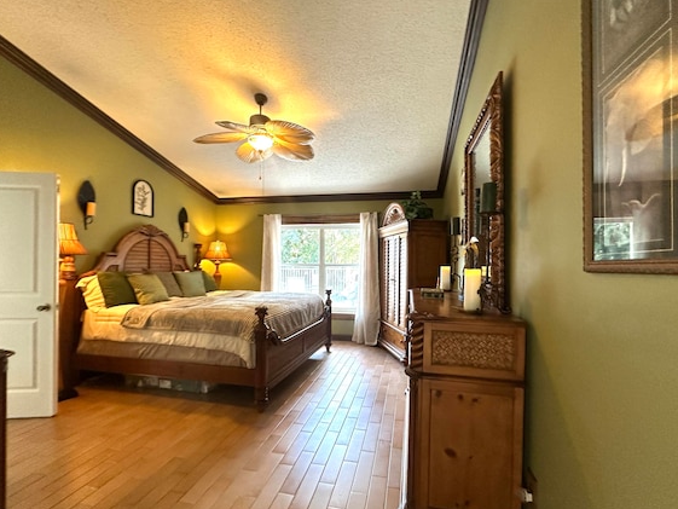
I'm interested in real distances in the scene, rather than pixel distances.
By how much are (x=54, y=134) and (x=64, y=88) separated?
480 mm

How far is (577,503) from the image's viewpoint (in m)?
0.97

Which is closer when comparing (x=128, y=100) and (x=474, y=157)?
(x=474, y=157)

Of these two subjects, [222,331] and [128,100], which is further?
[128,100]

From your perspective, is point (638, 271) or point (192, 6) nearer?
point (638, 271)

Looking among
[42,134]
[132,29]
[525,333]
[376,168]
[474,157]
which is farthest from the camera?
[376,168]

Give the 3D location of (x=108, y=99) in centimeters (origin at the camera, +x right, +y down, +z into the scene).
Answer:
(-245, -164, 372)

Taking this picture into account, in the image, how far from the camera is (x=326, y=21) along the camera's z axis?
2.49 meters

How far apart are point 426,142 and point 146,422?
4.01 m

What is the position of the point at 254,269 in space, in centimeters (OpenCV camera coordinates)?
(-151, 27, 610)

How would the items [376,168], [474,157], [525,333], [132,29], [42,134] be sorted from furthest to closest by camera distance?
[376,168] → [42,134] → [132,29] → [474,157] → [525,333]

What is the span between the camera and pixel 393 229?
485 cm

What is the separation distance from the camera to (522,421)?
52.7 inches

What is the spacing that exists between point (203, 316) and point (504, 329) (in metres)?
2.65

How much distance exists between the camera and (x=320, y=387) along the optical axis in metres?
3.49

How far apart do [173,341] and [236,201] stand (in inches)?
138

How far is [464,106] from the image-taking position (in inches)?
123

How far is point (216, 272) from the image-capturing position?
599 centimetres

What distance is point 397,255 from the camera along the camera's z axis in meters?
4.73

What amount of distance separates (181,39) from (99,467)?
312cm

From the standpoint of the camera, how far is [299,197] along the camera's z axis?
591cm

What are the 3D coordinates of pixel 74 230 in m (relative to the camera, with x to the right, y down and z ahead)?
(-2.68, -0.24, 3.52)

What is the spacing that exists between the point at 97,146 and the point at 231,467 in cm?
378
